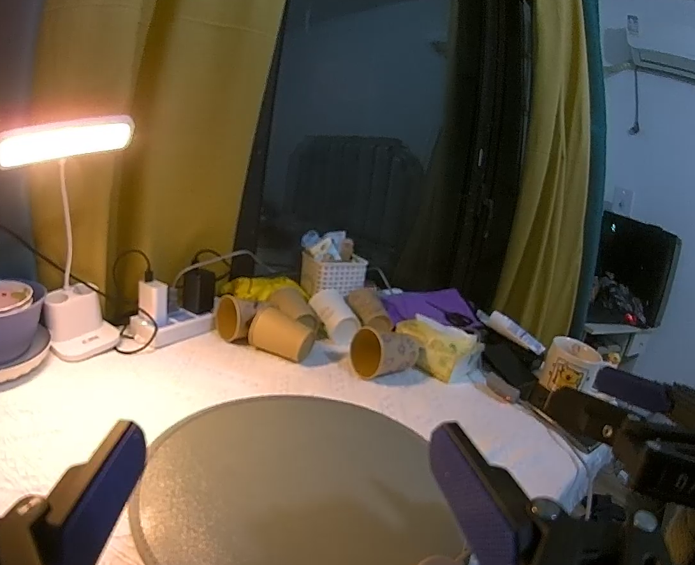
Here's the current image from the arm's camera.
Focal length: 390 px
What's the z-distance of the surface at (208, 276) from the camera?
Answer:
The depth is 60.2 centimeters.
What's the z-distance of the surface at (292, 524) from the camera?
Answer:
The depth is 27.3 centimeters.
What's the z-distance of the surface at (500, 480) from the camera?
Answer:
The depth is 8.5 centimeters.
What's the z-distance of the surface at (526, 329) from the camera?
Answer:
The depth is 122.0 centimeters.
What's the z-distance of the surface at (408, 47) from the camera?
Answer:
The depth is 101.9 centimeters.
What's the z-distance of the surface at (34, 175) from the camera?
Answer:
The depth is 38.5 centimeters.
